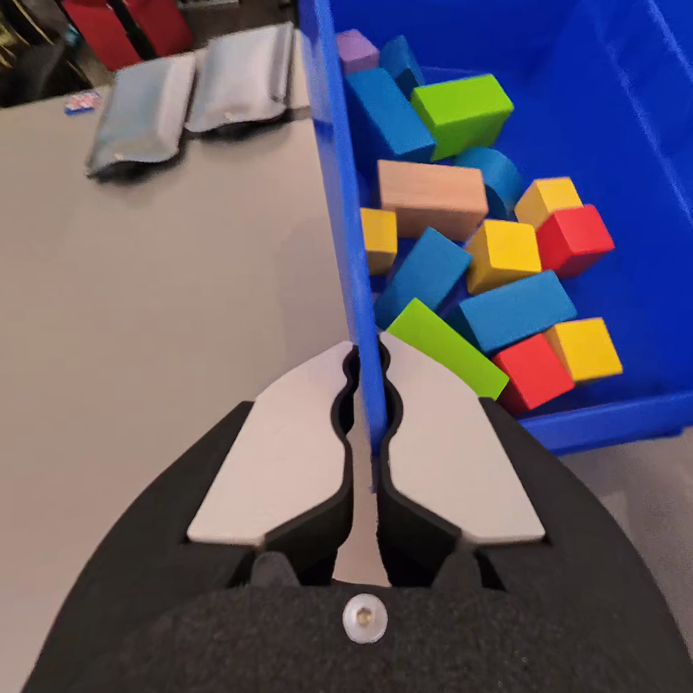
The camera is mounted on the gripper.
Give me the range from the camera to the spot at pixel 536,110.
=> 27.0 centimeters
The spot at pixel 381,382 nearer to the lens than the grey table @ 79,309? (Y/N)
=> Y
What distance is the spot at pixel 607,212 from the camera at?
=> 23.1 centimeters
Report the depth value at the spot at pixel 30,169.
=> 52.0 centimeters
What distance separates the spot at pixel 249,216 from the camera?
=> 37.7 centimeters
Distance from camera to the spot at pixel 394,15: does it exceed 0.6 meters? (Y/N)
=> N
